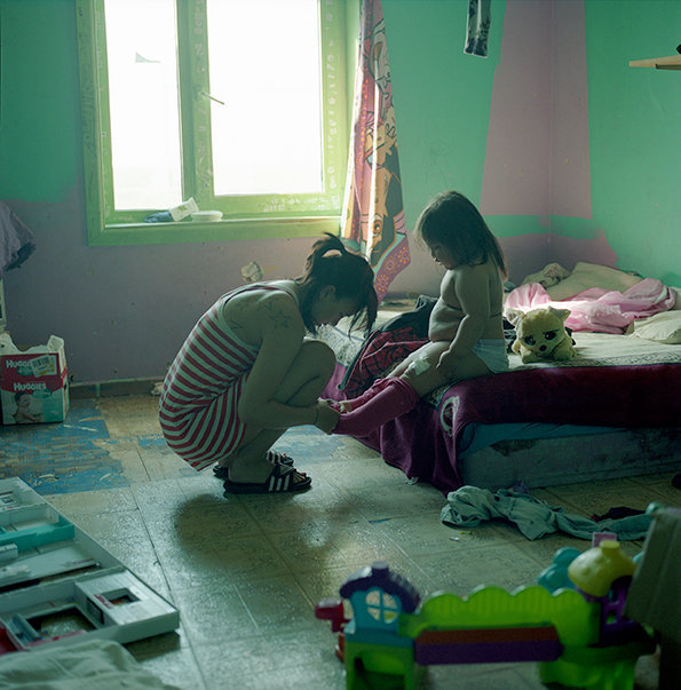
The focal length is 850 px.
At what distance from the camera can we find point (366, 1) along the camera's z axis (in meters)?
3.98

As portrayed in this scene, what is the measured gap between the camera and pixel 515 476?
2586 mm

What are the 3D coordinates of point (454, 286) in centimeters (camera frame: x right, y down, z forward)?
(36, -19, 269)

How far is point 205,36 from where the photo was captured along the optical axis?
13.3 ft

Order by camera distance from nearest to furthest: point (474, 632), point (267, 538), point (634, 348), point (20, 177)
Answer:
point (474, 632)
point (267, 538)
point (634, 348)
point (20, 177)

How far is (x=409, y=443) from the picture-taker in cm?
275

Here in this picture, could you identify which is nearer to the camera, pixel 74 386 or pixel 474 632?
pixel 474 632

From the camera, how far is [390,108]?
397cm

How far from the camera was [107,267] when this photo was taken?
3.96 m

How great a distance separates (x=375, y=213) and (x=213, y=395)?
1.68 m

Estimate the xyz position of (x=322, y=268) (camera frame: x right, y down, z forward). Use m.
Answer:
(-0.05, -0.22, 2.40)

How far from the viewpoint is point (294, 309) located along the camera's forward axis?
2.38 meters

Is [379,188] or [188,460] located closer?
[188,460]

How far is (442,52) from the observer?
14.1ft

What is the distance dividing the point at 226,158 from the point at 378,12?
3.32 feet

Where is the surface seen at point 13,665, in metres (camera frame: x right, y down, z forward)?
(-0.56, 0.55, 1.46)

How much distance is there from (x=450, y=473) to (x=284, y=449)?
72 centimetres

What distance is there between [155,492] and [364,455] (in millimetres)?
758

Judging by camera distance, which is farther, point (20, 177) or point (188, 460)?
point (20, 177)

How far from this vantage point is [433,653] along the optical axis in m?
1.44

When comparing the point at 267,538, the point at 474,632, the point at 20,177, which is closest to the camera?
the point at 474,632

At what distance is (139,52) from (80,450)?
198cm

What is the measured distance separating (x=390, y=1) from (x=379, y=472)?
8.17 feet
